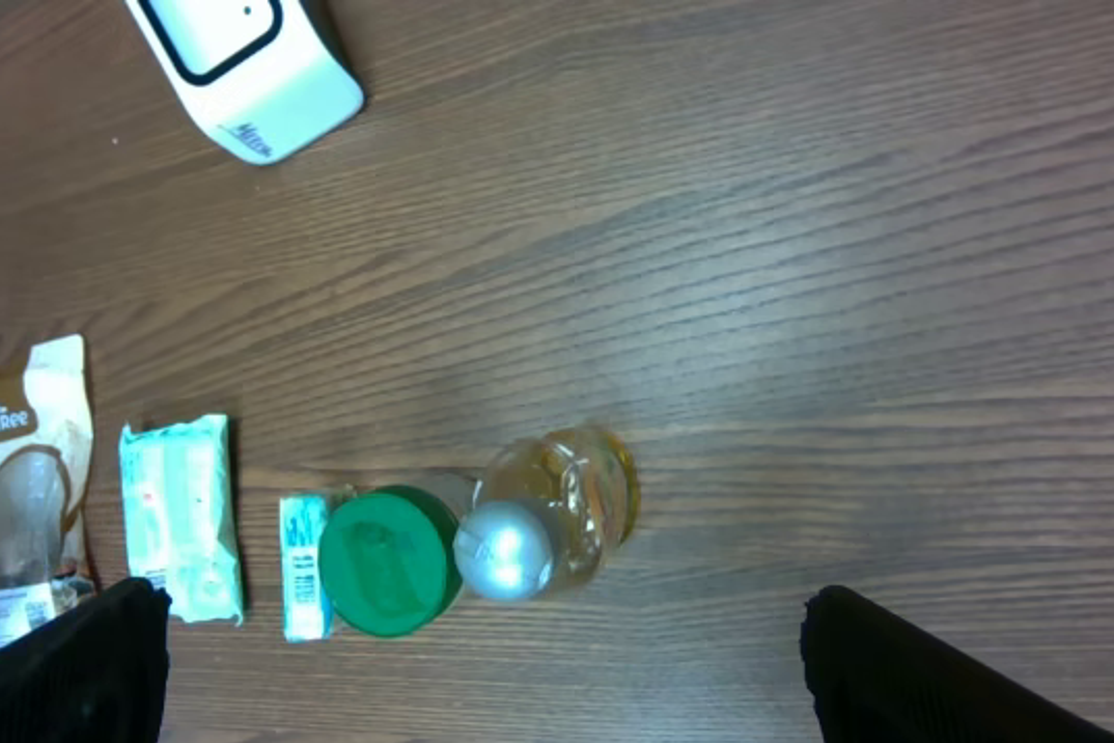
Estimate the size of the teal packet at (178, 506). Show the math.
Physical span: about 12.3 cm
Edge pixels: (172, 427), (188, 621)
Apparent span = sqrt((188 - 172)^2 + (621 - 427)^2) = 195 px
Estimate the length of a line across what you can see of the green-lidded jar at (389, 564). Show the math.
Physical span: about 6.5 cm
Edge pixels: (384, 489), (395, 636)
Apparent span = sqrt((395 - 384)^2 + (636 - 489)^2) = 147 px
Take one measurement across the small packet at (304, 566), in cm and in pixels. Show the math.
Physical span: about 7.5 cm
Edge pixels: (302, 494), (308, 640)
Apparent span = sqrt((308 - 302)^2 + (640 - 494)^2) = 146 px
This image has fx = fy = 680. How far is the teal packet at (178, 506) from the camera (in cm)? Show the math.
Depth = focal length * physical span / apparent span = 680 * 12.3 / 195 = 42.9 cm
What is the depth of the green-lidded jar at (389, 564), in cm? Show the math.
Depth = focal length * physical span / apparent span = 680 * 6.5 / 147 = 30.1 cm
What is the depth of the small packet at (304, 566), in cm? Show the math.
Depth = focal length * physical span / apparent span = 680 * 7.5 / 146 = 34.9 cm
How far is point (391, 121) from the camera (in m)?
0.405
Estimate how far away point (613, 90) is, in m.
0.364
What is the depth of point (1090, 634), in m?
0.288
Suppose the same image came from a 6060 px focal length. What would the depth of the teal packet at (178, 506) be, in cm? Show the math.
Depth = focal length * physical span / apparent span = 6060 * 12.3 / 195 = 382.2 cm
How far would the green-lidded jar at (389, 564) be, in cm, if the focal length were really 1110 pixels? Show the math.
Depth = focal length * physical span / apparent span = 1110 * 6.5 / 147 = 49.1 cm
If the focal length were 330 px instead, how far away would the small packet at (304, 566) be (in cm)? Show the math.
Depth = focal length * physical span / apparent span = 330 * 7.5 / 146 = 17.0 cm
